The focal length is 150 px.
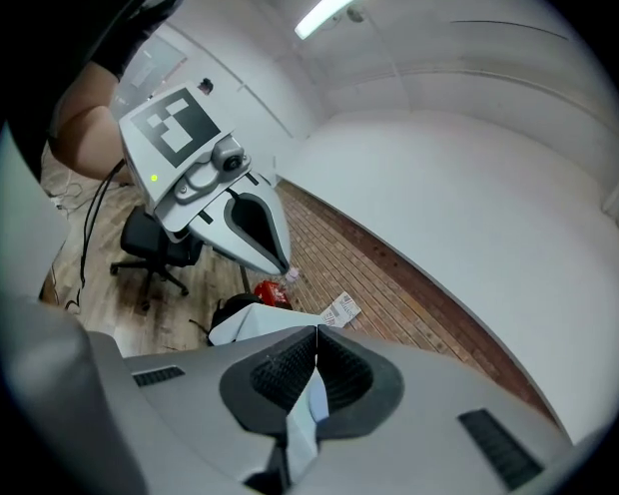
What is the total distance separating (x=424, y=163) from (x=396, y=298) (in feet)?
3.641

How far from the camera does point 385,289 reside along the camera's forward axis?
3.072ft

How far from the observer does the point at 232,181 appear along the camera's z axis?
13.8 cm

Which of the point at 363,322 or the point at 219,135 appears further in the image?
the point at 363,322

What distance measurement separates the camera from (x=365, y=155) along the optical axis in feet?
4.713

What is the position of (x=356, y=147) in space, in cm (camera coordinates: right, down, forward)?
(55.9, -121.9, 160.3)

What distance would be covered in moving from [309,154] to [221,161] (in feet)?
8.535

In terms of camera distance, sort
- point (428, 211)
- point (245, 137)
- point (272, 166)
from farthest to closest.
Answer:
point (272, 166) > point (245, 137) > point (428, 211)

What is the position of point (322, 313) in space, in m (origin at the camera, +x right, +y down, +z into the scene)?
(0.098, 0.498, 1.078)

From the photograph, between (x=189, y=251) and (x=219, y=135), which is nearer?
(x=219, y=135)

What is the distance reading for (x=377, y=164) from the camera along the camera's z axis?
4.193 feet

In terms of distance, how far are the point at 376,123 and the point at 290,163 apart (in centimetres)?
156.8

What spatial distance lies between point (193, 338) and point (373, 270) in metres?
1.483

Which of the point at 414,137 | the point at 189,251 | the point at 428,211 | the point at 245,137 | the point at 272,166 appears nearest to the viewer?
the point at 428,211

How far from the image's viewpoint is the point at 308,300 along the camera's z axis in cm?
126.8

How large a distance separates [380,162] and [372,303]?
127.7 centimetres

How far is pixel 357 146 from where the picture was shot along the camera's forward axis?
62.70 inches

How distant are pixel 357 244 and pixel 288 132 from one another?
8.556ft

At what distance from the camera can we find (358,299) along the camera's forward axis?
40.10 inches

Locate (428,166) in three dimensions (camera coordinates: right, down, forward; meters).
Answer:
(0.946, -0.665, 0.938)

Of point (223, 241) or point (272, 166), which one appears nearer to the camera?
point (223, 241)

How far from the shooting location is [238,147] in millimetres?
115

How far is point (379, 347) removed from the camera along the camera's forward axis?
0.068 meters
